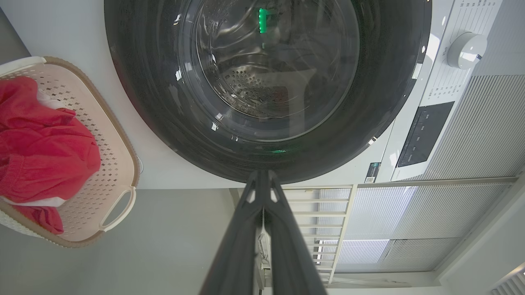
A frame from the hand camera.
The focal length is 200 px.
How long is the control panel at x=422, y=135 in actual size? Round it. Spell it out.
=> fifteen centimetres
Depth estimate for the control panel at x=422, y=135, please. Round it. Spell it out.
=> forty-two centimetres
Where along the depth axis is the washing machine door at x=271, y=81, counting from the camera? Round it. Spell it out.
=> thirty-nine centimetres
distance camera the basket at x=110, y=159
Round it. Spell it out.
=> forty-six centimetres
